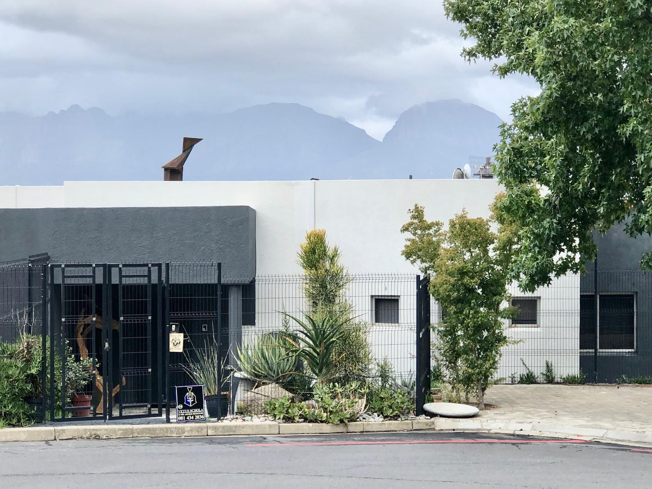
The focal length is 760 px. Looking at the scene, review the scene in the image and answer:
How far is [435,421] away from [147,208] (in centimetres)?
743

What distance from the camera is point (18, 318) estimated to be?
1342 cm

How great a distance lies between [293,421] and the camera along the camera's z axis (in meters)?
12.6

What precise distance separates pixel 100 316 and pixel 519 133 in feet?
33.9

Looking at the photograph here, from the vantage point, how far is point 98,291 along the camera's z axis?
1819 cm

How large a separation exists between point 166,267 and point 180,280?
4.13 meters

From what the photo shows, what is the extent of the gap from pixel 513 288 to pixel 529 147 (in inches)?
226

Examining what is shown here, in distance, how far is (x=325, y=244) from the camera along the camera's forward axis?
55.1ft

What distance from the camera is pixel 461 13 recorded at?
1750 cm

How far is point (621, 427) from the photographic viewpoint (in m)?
12.6

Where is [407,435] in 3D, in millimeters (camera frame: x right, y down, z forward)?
(1305, 3063, 12219)

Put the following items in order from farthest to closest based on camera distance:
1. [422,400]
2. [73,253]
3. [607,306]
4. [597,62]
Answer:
[607,306] → [73,253] → [422,400] → [597,62]

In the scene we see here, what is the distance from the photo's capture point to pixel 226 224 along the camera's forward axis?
637 inches

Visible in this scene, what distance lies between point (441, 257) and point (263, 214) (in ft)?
18.5

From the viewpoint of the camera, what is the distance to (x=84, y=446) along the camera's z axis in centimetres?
1114

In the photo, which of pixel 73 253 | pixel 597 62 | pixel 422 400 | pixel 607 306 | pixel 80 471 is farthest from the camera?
pixel 607 306

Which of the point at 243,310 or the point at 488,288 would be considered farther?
the point at 243,310

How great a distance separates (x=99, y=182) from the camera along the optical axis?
1806 centimetres

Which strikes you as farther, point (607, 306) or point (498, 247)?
point (607, 306)

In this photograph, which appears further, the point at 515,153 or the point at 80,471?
the point at 515,153

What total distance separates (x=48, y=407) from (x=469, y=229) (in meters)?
7.89

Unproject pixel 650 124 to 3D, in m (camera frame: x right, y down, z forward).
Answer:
(4.53, -1.68, 10.62)

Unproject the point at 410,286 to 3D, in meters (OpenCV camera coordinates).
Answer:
(2.00, 1.00, 17.97)
